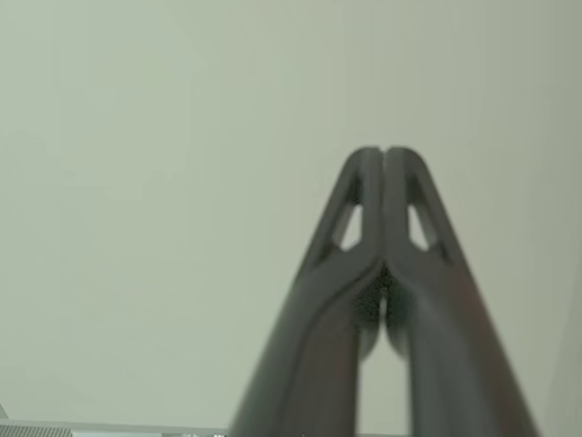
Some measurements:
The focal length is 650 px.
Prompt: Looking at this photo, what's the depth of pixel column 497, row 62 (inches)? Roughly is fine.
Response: Around 28 inches.

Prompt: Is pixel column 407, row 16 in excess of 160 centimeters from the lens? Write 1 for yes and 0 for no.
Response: 0

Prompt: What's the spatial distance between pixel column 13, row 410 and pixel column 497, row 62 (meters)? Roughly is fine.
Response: The distance is about 1.18 meters.

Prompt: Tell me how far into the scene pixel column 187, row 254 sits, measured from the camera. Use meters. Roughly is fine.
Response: About 1.02 meters from the camera.

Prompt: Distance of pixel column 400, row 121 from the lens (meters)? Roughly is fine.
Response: Estimated at 0.79 meters.

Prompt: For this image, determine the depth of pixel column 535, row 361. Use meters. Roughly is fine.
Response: About 1.08 meters from the camera.

